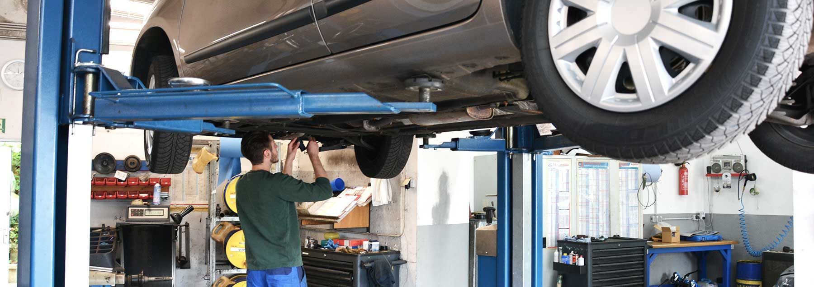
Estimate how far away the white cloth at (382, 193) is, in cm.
627.3
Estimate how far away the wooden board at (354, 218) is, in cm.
646.5
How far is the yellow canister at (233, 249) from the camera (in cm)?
537.5
